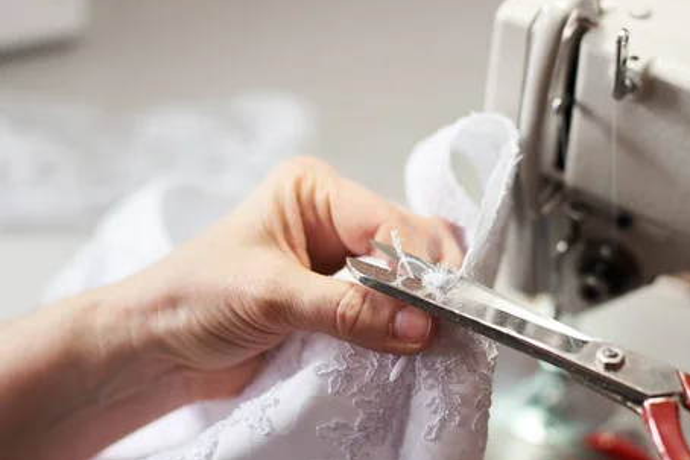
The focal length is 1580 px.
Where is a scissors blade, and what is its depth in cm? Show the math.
Pixel: (515, 327)
Edge pixels: (348, 260), (674, 390)
Span in the image = sqrt((674 - 348)^2 + (390 - 260)^2) = 351 px
Real span: about 12.5 cm
Distance = focal length * real span / span in the image = 1580 * 12.5 / 351 = 56.3 cm
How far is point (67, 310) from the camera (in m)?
0.668
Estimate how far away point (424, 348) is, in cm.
58.7
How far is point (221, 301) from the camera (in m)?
0.621
